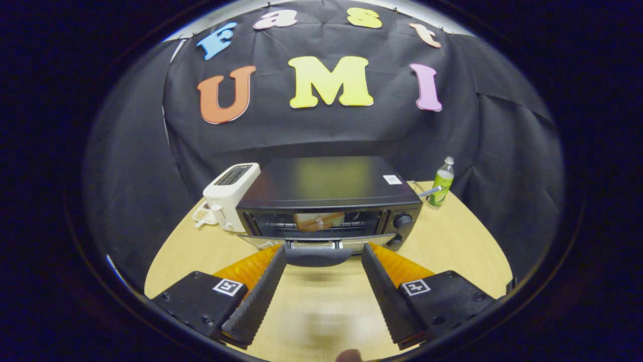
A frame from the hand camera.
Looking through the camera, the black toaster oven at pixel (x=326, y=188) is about 11.1 inches away.
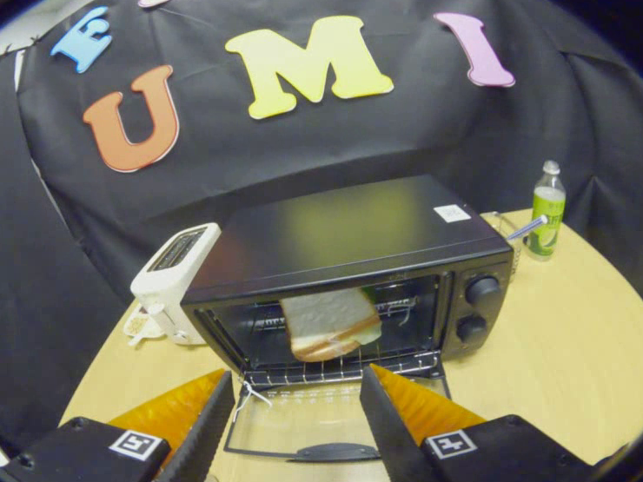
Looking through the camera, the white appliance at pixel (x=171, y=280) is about 13.8 inches away.
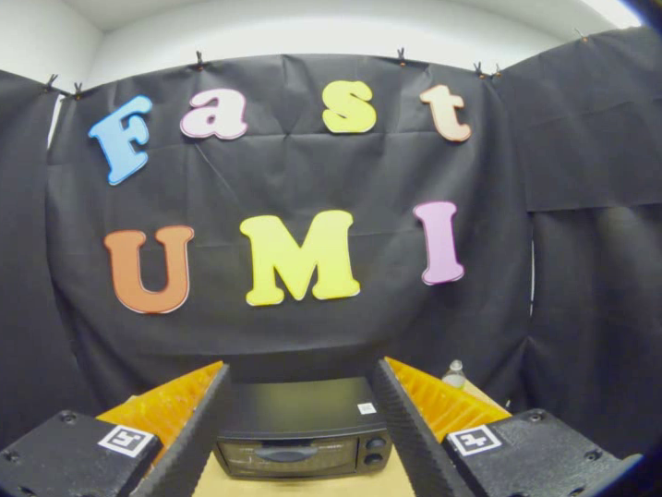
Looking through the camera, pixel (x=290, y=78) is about 39.8 inches away.
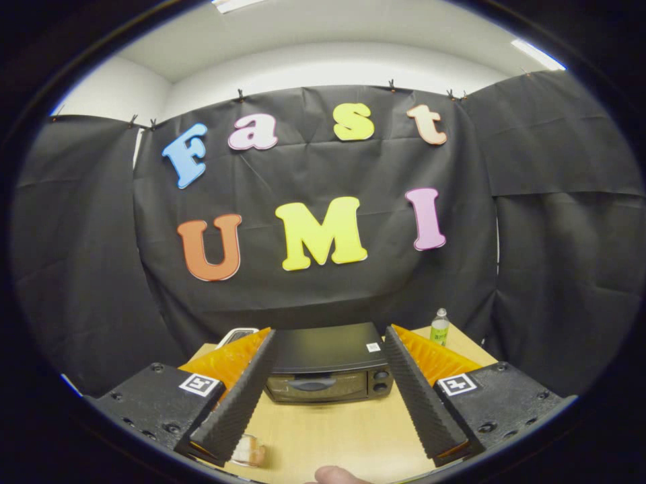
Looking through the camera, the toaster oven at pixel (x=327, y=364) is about 17.0 inches away.
